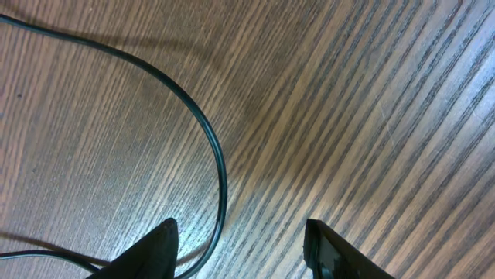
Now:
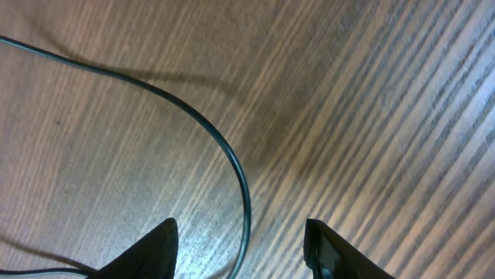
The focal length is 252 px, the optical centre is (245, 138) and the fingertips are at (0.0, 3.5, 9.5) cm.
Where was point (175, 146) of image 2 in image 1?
[148, 118]
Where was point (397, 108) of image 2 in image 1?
[381, 72]
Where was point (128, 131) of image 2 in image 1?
[97, 102]
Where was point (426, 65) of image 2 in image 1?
[412, 23]
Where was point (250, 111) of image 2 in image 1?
[226, 78]
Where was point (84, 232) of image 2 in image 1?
[56, 213]
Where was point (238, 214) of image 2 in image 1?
[216, 188]
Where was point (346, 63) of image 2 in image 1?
[328, 21]
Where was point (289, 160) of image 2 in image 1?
[268, 129]
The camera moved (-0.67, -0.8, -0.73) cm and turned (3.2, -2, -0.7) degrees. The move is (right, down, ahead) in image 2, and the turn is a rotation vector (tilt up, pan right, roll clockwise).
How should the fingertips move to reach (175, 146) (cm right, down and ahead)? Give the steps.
In image 1: (148, 118)
Lens distortion: small
With the camera's turn undone = (148, 118) rotated by (-3.2, 2, 0.7) degrees = (158, 131)
Shift in x = 158 - 175 = -17 px
Pixels from centre = 158 - 245 = -87 px
Depth = (focal length * move right - pixels from centre * move ahead) / shift = (252 * (-0.67) - (-87) * (-0.73)) / (-17) = (-168.84 - 63.51) / (-17) = -232.35 / (-17) = 13.7 cm
Right of the camera = (x - centre x) * depth / focal length = (175 - 245) * 13.7 / 252 = -3.8 cm
Down from the camera = (y - centre y) * depth / focal length = (146 - 138) * 13.7 / 252 = 0.4 cm
From the fingertips = (right, down, depth) - fingertips = (-3.8, 0.4, 13.7) - (0.0, 3.5, 9.5) = (-3.8, -3.1, 4.2) cm
Between the fingers? no
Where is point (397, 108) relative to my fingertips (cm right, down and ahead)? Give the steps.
In image 1: (381, 72)
Lens distortion: small
With the camera's turn undone = (381, 72) rotated by (-3.2, 2, 0.7) degrees = (391, 87)
Shift in y = 87 - 108 = -21 px
Pixels from centre = 87 - 138 = -51 px
Depth = (focal length * move down - pixels from centre * move ahead) / shift = (252 * (-0.8) - (-51) * (-0.73)) / (-21) = (-201.6 - 37.23) / (-21) = -238.83 / (-21) = 11.4 cm
Right of the camera = (x - centre x) * depth / focal length = (397 - 245) * 11.4 / 252 = 6.9 cm
Down from the camera = (y - centre y) * depth / focal length = (108 - 138) * 11.4 / 252 = -1.4 cm
From the fingertips = (right, down, depth) - fingertips = (6.9, -1.4, 11.4) - (0.0, 3.5, 9.5) = (6.9, -4.9, 1.9) cm
Between the fingers? no
